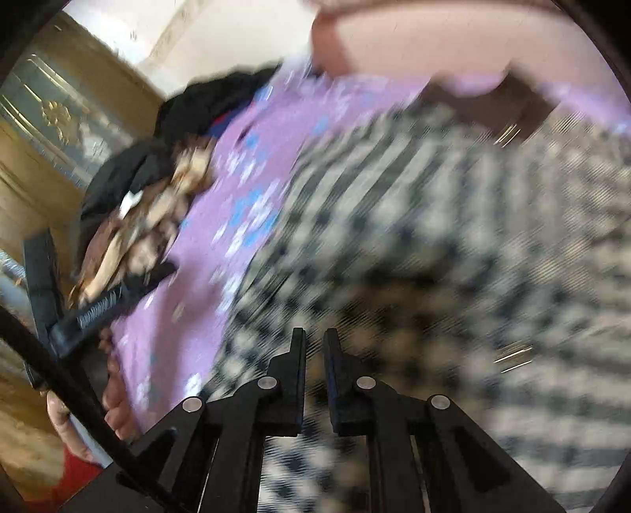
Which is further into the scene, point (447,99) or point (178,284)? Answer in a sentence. Seen from the camera, of point (447,99) and point (178,284) the further one is point (178,284).
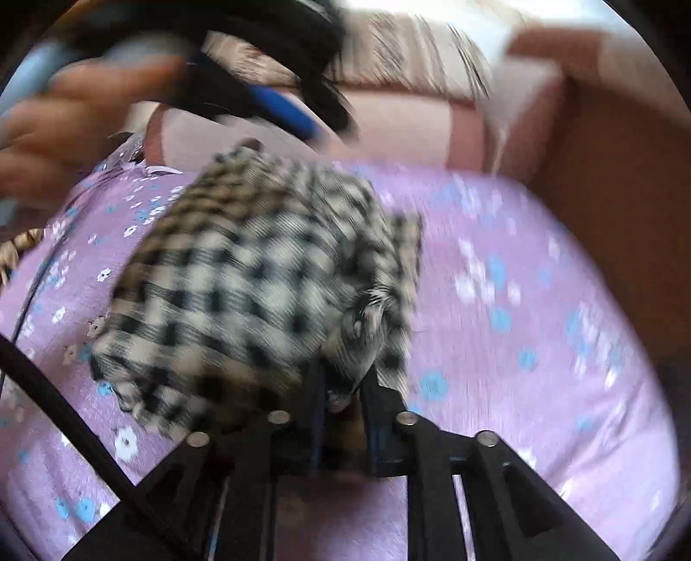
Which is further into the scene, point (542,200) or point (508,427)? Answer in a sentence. Seen from the camera, of point (542,200) and point (508,427) the further one is point (542,200).
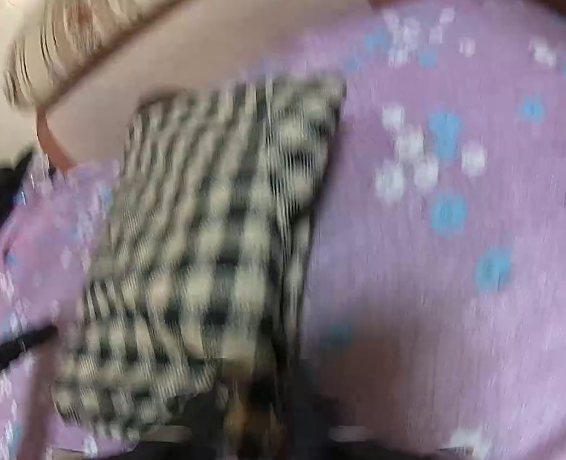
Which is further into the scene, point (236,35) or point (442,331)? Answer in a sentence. Seen from the camera, of point (236,35) and point (442,331) the further one is point (236,35).
